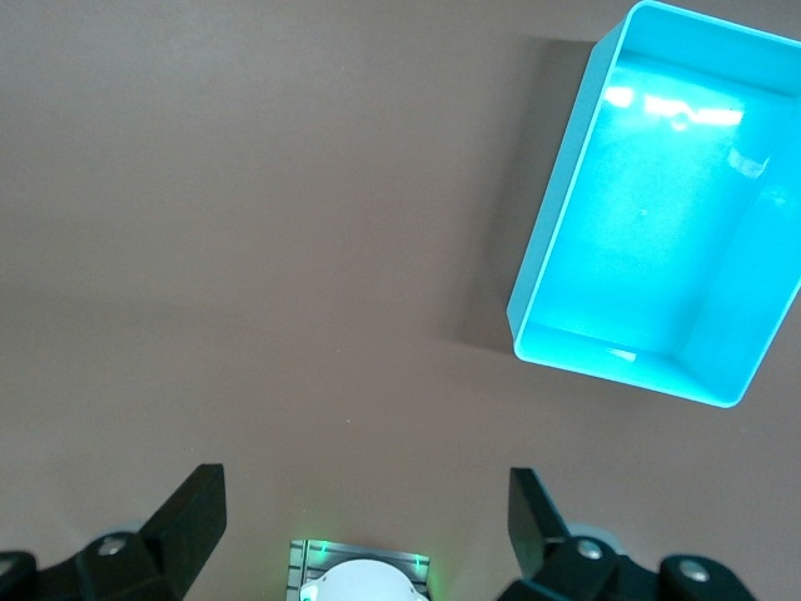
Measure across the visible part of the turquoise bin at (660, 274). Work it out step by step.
Physical size ≈ 32.6 cm
Edge pixels: (628, 383), (730, 24)
Apparent size = sqrt((730 - 628)^2 + (383 - 24)^2) = 373 px
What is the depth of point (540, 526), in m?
0.115
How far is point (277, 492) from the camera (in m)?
0.645
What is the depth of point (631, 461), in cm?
62.5
